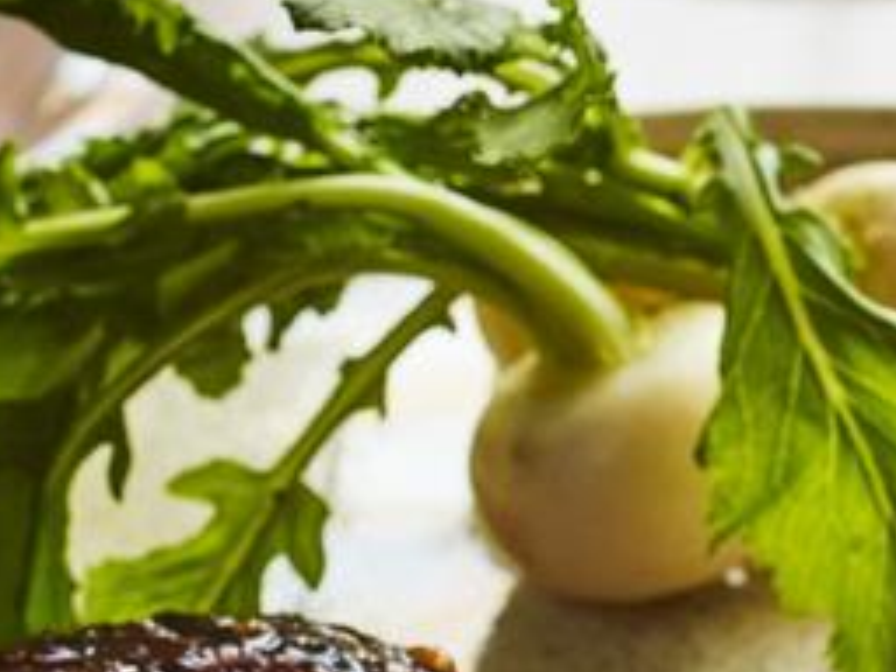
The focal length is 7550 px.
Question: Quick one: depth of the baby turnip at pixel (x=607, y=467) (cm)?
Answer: 71.1

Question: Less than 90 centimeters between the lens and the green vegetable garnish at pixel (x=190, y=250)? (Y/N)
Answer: Y

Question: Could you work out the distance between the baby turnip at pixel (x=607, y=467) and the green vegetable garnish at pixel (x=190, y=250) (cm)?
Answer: 4.5

